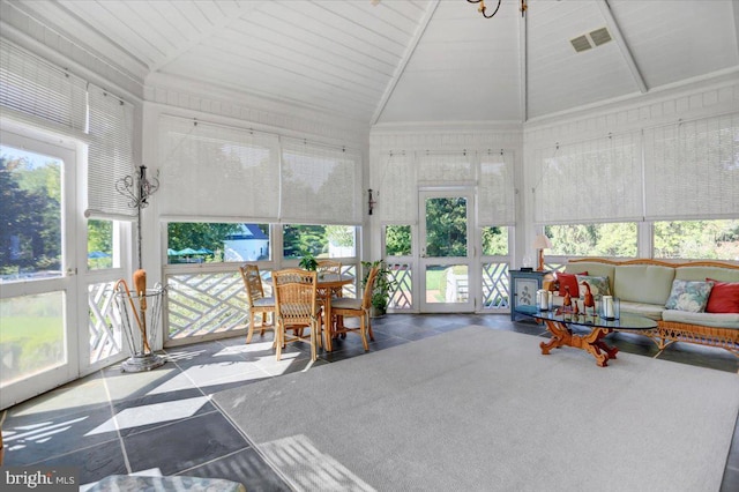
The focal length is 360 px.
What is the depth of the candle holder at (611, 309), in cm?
346.1
